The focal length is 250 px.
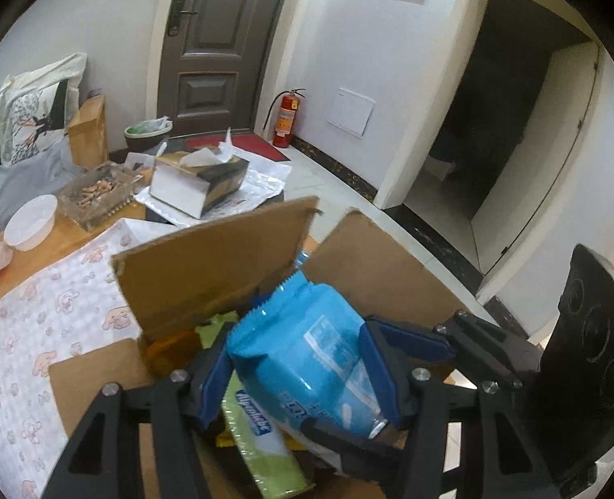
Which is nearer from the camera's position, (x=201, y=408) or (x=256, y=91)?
(x=201, y=408)

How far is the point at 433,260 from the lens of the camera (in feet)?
4.384

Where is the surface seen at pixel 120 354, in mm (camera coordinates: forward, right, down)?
(110, -114, 62)

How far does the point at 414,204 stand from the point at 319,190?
0.781 metres

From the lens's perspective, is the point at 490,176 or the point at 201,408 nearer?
the point at 201,408

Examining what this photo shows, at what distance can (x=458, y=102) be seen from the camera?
175.6cm

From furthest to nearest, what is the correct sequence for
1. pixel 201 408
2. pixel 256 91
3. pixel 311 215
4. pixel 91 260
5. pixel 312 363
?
pixel 256 91 > pixel 91 260 > pixel 311 215 > pixel 312 363 > pixel 201 408

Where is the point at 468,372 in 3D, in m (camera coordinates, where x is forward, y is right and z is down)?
(0.109, 0.095, 0.070)

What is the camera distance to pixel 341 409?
0.292 feet

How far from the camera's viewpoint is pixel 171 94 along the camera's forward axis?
1.373 m

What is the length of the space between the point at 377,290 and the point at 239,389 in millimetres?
120

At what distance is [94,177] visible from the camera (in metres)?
0.359

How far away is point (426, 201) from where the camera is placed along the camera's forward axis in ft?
6.301

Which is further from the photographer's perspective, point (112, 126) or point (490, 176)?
point (490, 176)

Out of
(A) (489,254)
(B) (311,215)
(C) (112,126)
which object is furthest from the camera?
(A) (489,254)

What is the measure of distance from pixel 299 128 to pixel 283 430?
6.753 feet

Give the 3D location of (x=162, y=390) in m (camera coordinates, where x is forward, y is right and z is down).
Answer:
(0.063, -0.049, 0.047)

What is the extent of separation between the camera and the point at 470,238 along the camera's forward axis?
1725 mm

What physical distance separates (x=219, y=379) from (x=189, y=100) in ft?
6.756

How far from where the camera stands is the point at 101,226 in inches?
12.35

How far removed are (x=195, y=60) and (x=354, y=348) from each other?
2041 mm

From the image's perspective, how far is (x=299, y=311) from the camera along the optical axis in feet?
0.379

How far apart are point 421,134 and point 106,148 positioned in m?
1.787
